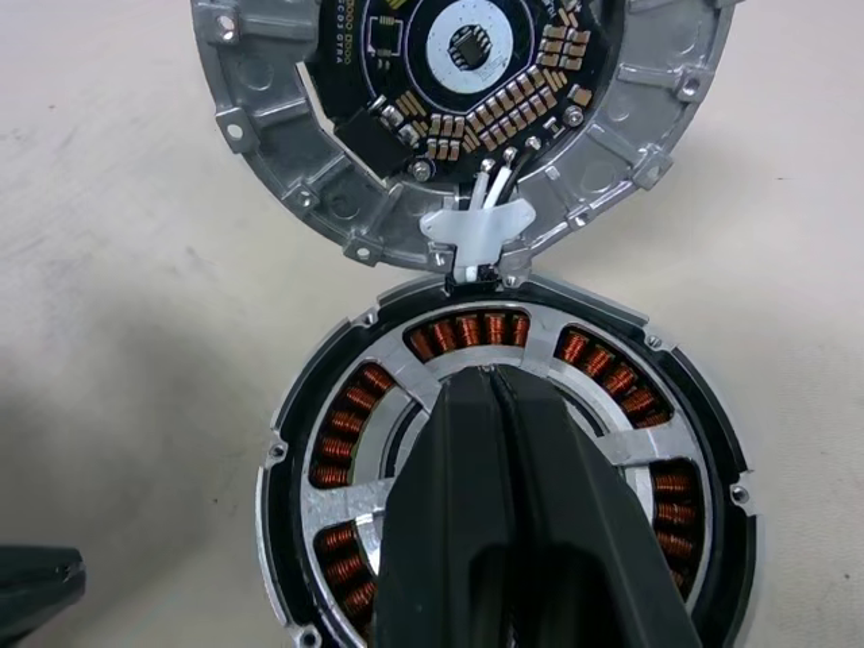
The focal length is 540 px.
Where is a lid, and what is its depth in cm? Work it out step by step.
Pixel: (397, 120)
Edge pixels: (228, 142), (675, 142)
Size in the image = 675 - 228 = 447 px
Physical size: about 8.8 cm
Distance = focal length * physical size / size in the image = 540 * 8.8 / 447 = 10.6 cm
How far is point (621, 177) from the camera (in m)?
0.11
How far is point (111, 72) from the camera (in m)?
0.21
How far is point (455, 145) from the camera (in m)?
0.11
